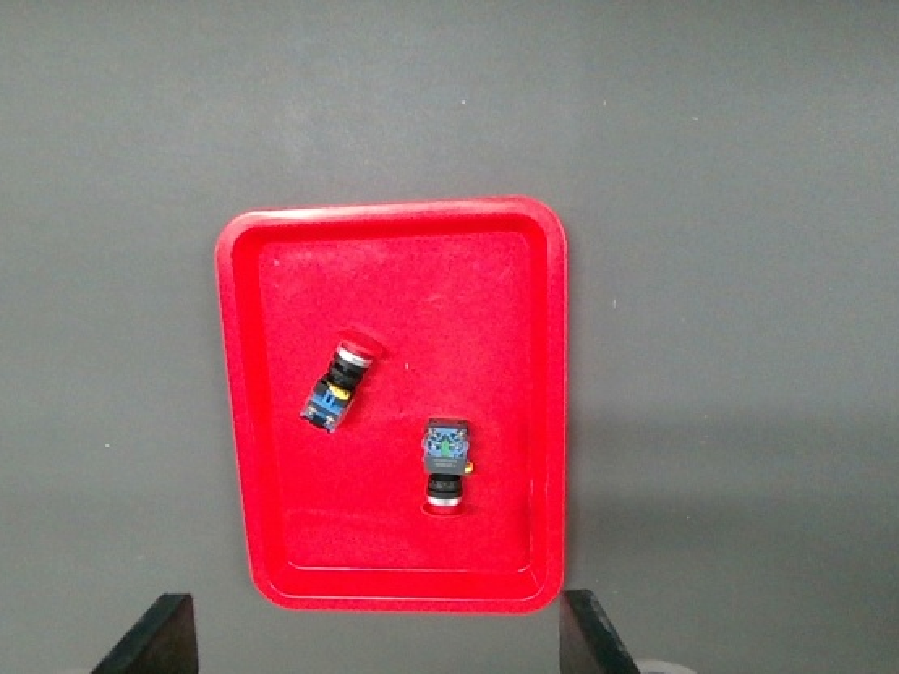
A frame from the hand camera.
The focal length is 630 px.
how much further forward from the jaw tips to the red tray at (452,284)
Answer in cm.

34.1

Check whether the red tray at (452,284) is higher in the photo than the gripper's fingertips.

yes

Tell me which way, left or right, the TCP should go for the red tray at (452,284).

right

